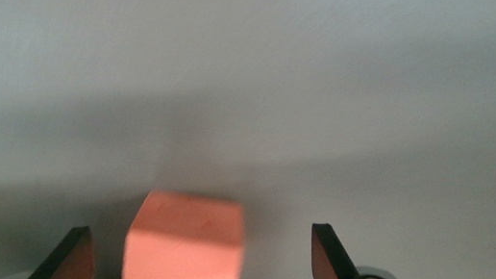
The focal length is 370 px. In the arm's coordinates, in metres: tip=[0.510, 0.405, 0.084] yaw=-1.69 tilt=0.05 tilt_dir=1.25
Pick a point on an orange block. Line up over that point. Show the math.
Orange block: pixel (185, 239)
Spot straight below the gripper: (215, 171)
Offset right in the picture: about -0.013 m
Offset up in the picture: about -0.019 m
Picture right, in the arm's axes = (cos(yaw), sin(yaw)) = (cos(-1.69), sin(-1.69)) = (-0.119, -0.993)
Picture up, in the arm's axes = (-sin(yaw), cos(yaw)) = (0.993, -0.119)
Move = offset right * picture right + offset up * picture up = -0.013 * (-0.119, -0.993) + (-0.019) * (0.993, -0.119) = (-0.017, 0.015) m
Target = tip + move = (0.510, 0.405) + (-0.017, 0.015) = (0.493, 0.420) m
Distance to move = sqrt((-0.017)^2 + 0.015^2) = 0.023 m
Lined up to begin with (within 0.02 m)? 0.023 >= 0.02, so no
